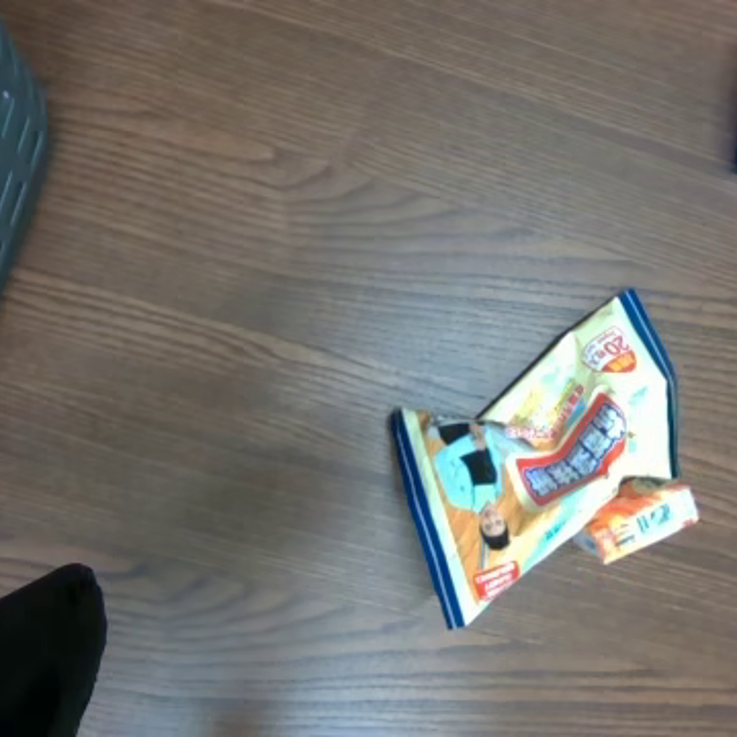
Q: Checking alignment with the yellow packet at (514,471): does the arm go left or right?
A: Right.
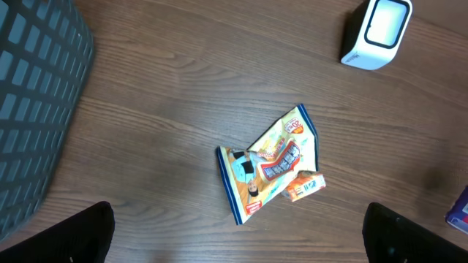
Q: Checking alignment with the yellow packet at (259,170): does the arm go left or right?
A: Right.
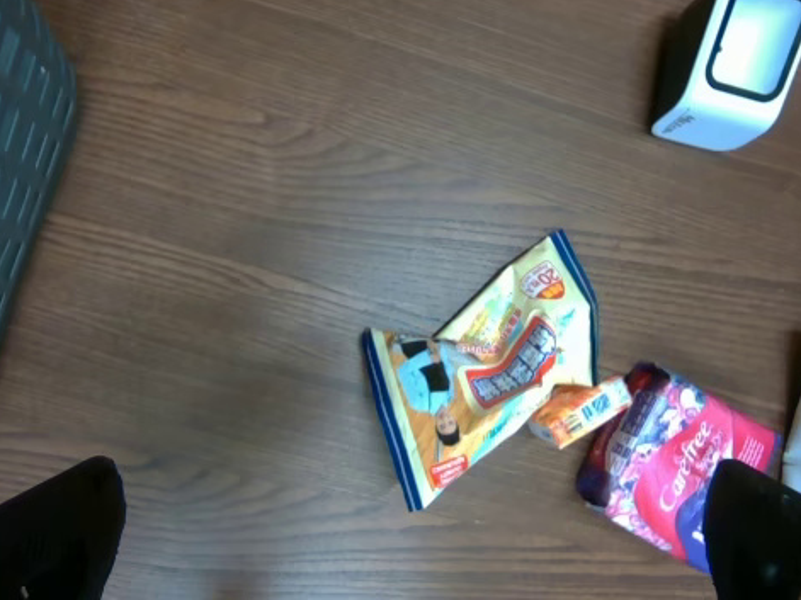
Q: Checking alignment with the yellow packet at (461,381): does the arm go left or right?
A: Right.
